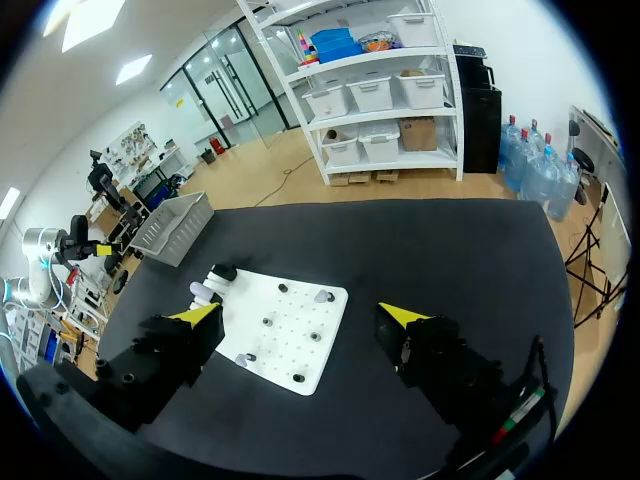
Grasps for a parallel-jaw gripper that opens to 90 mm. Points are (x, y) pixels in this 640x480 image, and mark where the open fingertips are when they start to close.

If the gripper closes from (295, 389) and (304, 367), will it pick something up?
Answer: Yes

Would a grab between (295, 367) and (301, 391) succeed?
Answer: Yes

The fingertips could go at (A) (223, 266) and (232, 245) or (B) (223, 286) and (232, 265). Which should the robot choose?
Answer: B

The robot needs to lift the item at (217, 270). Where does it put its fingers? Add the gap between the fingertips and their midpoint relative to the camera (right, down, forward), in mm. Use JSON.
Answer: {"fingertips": [[218, 289], [236, 261]], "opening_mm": 68, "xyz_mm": [-157, 82, 389]}

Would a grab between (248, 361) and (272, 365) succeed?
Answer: No

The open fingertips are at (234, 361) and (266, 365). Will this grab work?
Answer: Yes

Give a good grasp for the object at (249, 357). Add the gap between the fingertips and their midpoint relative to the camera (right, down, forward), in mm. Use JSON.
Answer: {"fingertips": [[245, 349], [253, 375]], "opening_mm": 44, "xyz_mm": [-81, 182, 251]}

